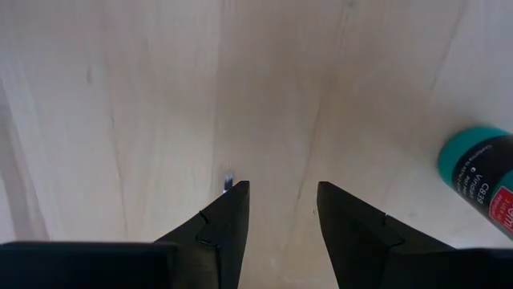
- For alignment with the teal paint pot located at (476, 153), what lateral step should the arm take? In inches, please. Round it.
- right: 3in
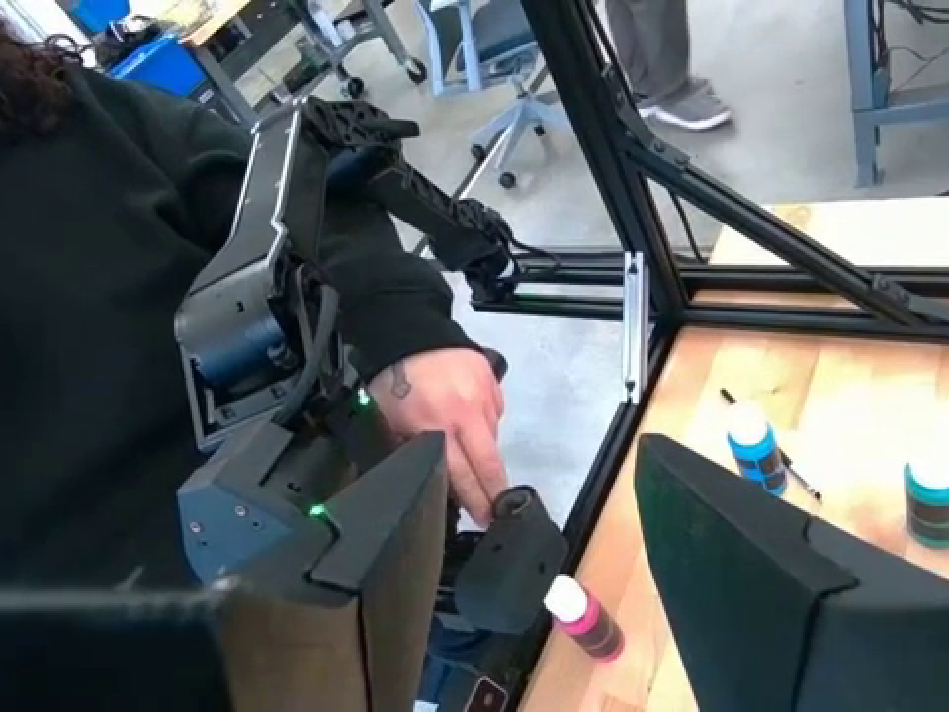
- For alignment with the white cap located at (572, 606), what lateral step should the arm take? In inches, please. Round it.
- right: 2in
